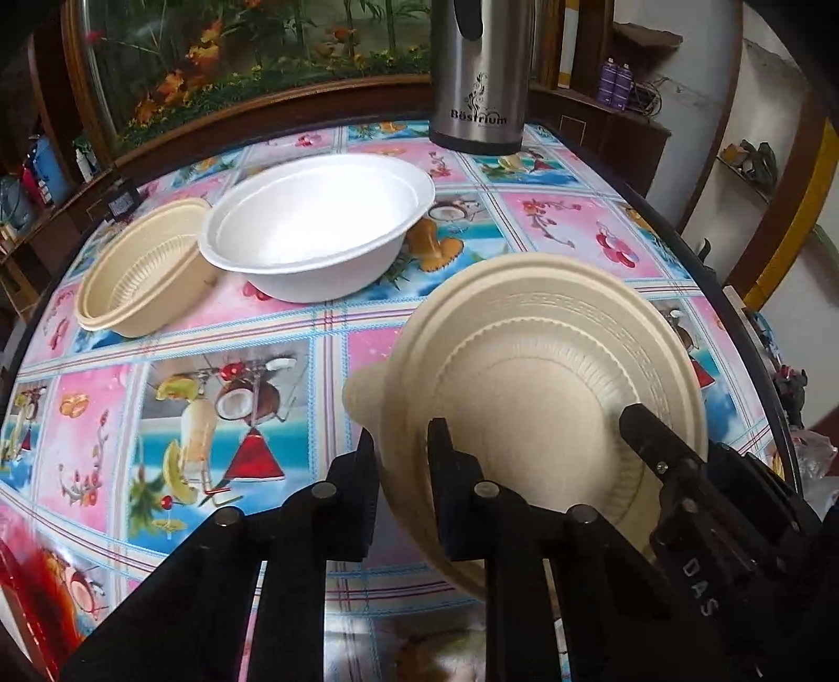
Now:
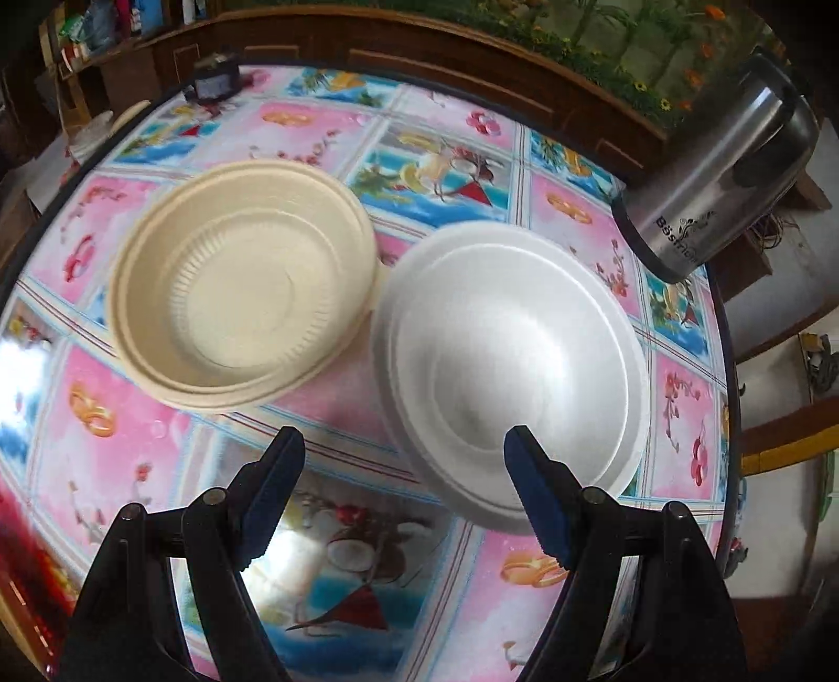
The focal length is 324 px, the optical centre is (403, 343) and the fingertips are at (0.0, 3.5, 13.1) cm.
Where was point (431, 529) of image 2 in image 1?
[294, 359]
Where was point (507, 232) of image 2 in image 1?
[289, 167]
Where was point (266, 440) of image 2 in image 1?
[175, 350]
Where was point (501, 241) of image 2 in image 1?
[285, 173]
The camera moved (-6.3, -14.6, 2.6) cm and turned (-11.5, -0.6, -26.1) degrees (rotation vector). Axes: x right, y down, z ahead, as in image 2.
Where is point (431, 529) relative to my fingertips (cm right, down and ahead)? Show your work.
In image 1: (294, 359)
Lens distortion: too large to triangulate
Depth ≈ 14.4 cm
Right of the camera ≈ 1.4 cm
Down from the camera ≈ 9.4 cm
From the fingertips = (right, down, depth) - fingertips = (1.4, 9.4, 14.4) - (0.0, 3.5, 13.1) = (1.4, 5.9, 1.3) cm
Between the fingers? no
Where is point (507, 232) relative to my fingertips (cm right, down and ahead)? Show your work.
In image 1: (289, 167)
Lens distortion: too large to triangulate
Depth ≈ 15.4 cm
Right of the camera ≈ 5.4 cm
Down from the camera ≈ -5.7 cm
From the fingertips = (right, down, depth) - fingertips = (5.4, -5.7, 15.4) - (0.0, 3.5, 13.1) = (5.4, -9.2, 2.3) cm
Between the fingers? no
